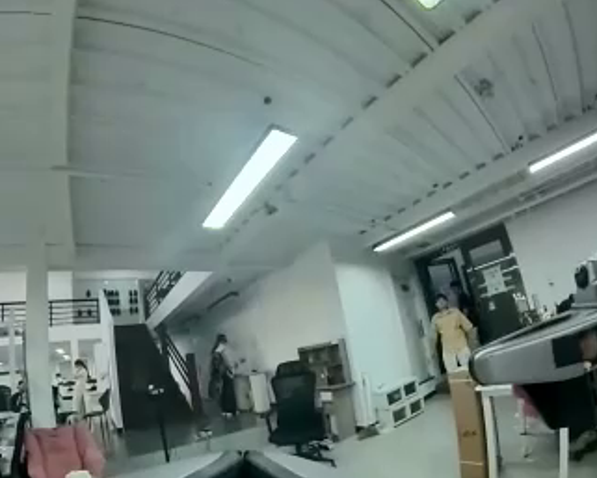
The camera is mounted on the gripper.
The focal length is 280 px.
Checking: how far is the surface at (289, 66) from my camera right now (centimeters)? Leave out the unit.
176.3
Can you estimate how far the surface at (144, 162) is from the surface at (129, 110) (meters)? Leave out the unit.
0.527
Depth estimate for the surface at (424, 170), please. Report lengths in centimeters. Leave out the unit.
320.3
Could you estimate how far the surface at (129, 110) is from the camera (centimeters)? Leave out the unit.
165.0
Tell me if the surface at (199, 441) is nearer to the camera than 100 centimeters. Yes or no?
No.
